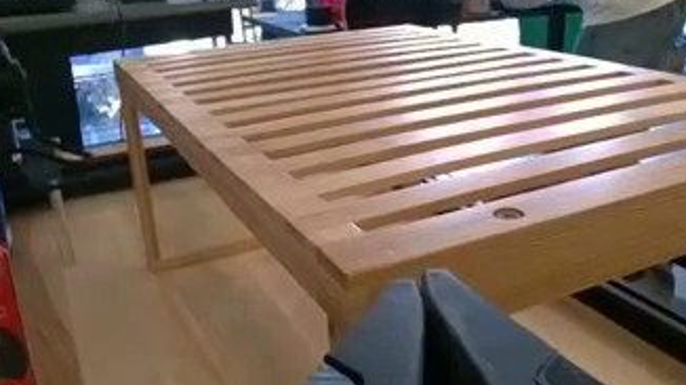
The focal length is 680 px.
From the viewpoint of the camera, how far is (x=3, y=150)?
26.98 inches

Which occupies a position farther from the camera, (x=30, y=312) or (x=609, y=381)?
(x=30, y=312)

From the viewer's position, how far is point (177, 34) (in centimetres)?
118.2

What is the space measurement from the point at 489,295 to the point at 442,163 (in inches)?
2.46

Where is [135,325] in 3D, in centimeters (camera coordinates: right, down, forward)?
(-14.3, 9.2, 47.7)

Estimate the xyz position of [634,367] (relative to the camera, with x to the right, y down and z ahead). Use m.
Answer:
(0.182, 0.109, 0.423)

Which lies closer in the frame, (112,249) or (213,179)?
(213,179)

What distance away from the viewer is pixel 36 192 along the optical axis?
2.314ft

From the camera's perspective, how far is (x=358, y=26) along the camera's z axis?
8.315 feet

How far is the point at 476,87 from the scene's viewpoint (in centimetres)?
35.5

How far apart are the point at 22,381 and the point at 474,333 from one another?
307 mm

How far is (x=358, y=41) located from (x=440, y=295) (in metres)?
0.453

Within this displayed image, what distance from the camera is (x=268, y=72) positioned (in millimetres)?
427

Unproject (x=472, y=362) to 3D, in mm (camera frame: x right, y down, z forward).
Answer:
(14, 18, 73)

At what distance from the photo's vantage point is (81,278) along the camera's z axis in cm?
54.7

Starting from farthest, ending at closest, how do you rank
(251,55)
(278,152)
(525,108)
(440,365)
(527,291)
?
(251,55), (525,108), (278,152), (527,291), (440,365)

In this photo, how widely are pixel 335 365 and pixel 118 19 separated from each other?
1134mm

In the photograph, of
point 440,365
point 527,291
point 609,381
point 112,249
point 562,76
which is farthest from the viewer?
point 112,249

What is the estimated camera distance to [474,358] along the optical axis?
0.242 ft

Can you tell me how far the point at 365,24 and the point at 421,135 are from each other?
234.1 centimetres

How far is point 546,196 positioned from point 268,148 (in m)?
0.113

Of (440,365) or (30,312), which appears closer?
(440,365)

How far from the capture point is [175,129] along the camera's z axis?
0.333 m
